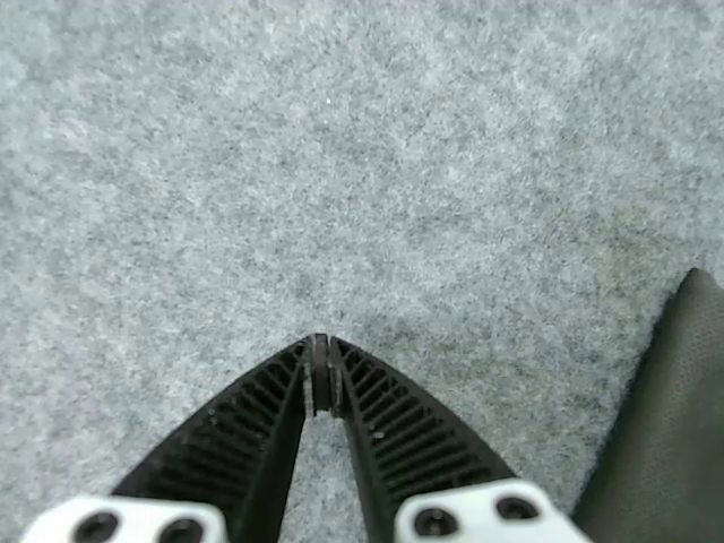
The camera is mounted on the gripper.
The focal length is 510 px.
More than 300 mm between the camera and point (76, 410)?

no

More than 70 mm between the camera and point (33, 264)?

yes

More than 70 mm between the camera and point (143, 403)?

yes

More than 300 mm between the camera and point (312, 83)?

no

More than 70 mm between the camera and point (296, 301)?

yes

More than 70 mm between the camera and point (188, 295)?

yes

